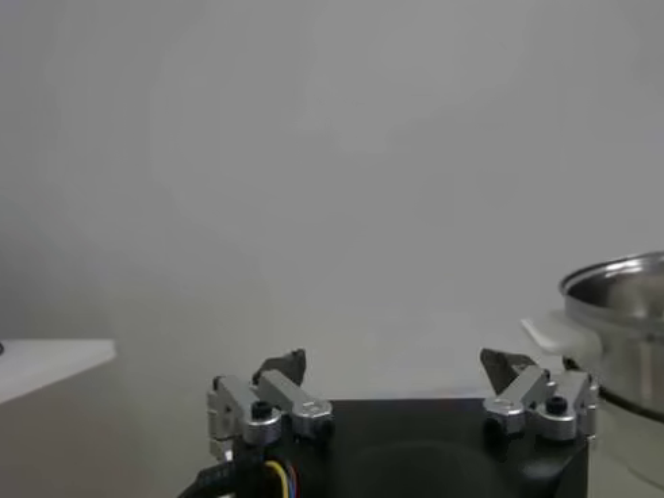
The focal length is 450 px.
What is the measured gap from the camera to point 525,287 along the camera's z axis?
669mm

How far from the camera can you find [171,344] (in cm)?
79.0

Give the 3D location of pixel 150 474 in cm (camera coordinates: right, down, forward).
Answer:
(-32.9, 41.1, 83.1)

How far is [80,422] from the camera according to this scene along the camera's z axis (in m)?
0.84

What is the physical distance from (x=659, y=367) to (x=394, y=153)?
0.48m

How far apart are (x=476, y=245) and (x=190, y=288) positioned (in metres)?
0.48

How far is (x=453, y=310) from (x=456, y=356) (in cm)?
7.6

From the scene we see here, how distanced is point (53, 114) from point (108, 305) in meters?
0.33

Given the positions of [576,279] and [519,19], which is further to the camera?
[519,19]

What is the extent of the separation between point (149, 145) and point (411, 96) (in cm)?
42.9

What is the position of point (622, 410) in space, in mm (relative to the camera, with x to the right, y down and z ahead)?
(211, 117, 304)

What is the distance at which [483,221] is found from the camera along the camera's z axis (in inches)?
26.28

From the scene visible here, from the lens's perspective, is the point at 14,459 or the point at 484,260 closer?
the point at 484,260

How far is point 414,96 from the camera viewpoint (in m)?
0.66

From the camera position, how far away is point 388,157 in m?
0.68

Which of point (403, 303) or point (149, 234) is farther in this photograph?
point (149, 234)

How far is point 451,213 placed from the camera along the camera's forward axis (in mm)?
675

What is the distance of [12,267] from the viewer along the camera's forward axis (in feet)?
2.71

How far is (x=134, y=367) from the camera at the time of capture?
31.85 inches

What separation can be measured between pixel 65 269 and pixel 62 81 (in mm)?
313

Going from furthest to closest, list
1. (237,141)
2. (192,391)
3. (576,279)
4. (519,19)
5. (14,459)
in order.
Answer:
(14,459)
(192,391)
(237,141)
(519,19)
(576,279)

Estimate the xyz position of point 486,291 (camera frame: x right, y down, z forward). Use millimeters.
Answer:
(242, 67, 681)

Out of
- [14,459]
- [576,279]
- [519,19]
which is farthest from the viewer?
[14,459]
